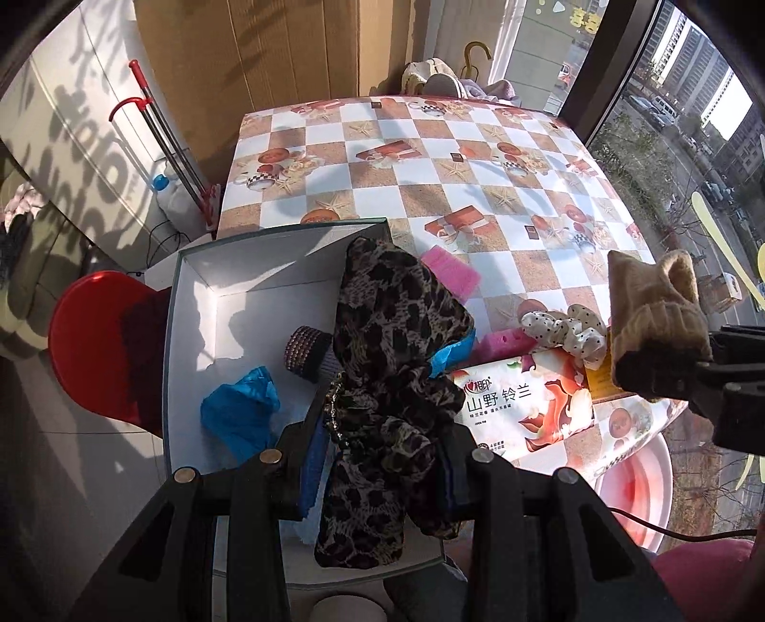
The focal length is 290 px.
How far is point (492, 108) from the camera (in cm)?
48.5
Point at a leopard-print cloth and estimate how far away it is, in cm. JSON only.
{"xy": [397, 316], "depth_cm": 9.0}
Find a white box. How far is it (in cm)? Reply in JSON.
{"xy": [243, 292], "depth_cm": 32.3}
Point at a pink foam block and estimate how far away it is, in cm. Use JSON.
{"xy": [455, 275], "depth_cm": 31.9}
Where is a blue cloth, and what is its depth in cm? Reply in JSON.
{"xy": [237, 411], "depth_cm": 24.7}
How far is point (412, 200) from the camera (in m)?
0.382
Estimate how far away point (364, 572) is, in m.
0.156
